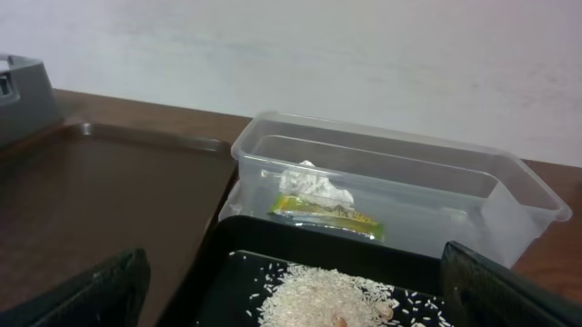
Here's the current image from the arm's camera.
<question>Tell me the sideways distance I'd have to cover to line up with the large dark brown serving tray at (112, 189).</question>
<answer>9.0 in to the left.</answer>
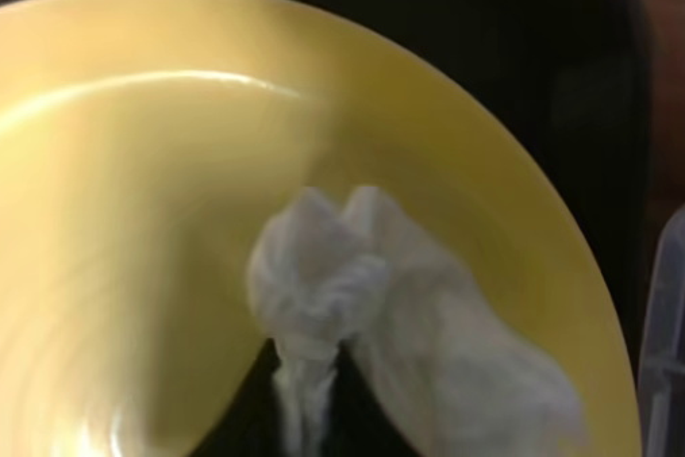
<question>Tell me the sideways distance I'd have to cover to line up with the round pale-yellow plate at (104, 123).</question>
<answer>1.7 in to the left.</answer>
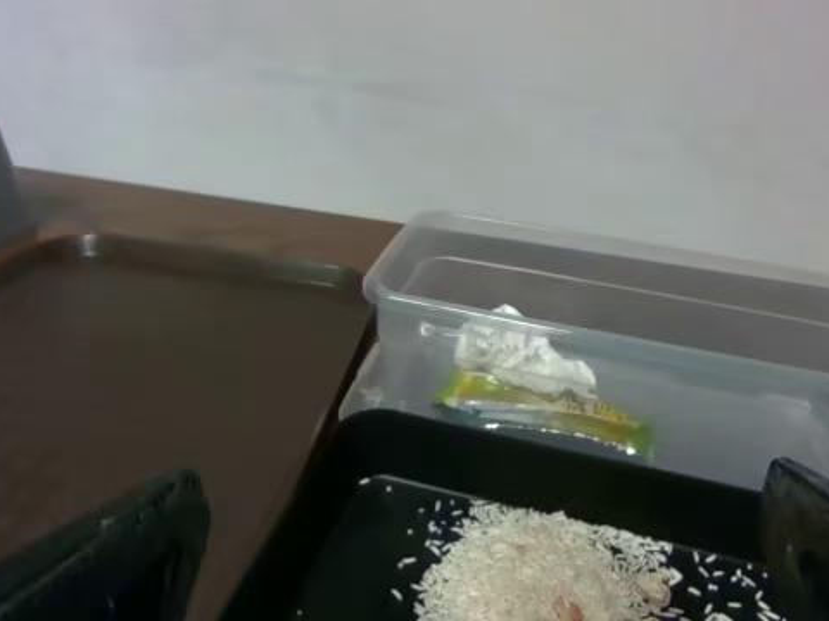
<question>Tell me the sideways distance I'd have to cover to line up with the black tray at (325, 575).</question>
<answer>2.7 in to the left.</answer>
